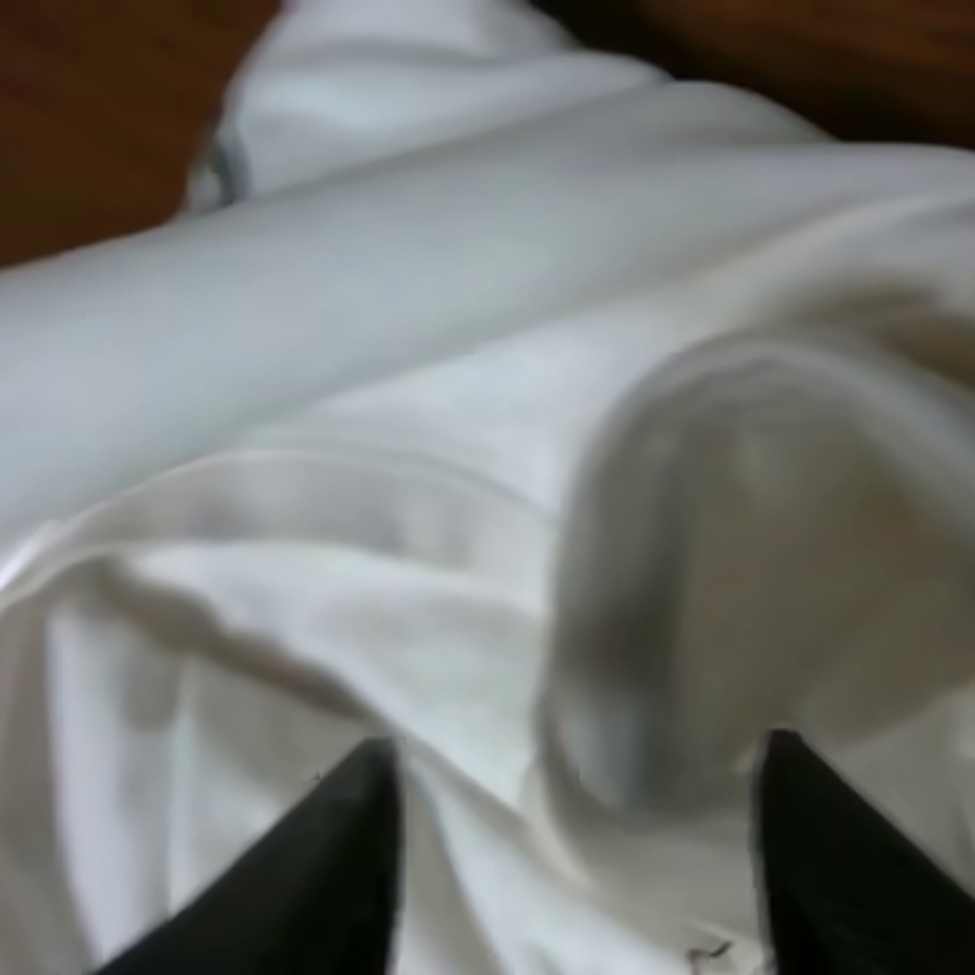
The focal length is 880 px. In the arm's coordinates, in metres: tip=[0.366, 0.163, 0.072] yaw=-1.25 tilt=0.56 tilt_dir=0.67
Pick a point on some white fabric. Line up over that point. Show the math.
White fabric: pixel (293, 496)
Spot straight below the gripper: (658, 696)
Offset right in the image ≈ -0.049 m
Offset up in the image ≈ 0.035 m
Image right, in the arm's axes = (cos(yaw), sin(yaw)) = (cos(-1.25), sin(-1.25)) = (0.315, -0.949)
Image up, in the arm's axes = (-sin(yaw), cos(yaw)) = (0.949, 0.315)
Move = offset right × image right + offset up × image up = -0.049 × (0.315, -0.949) + 0.035 × (0.949, 0.315) = (0.018, 0.058) m
Target = tip + move = (0.366, 0.163) + (0.018, 0.058) = (0.384, 0.221) m
Length of the move = √(0.018² + 0.058²) = 0.061 m
Lined up to begin with (within 0.02 m)? 0.061 ≥ 0.02, so no
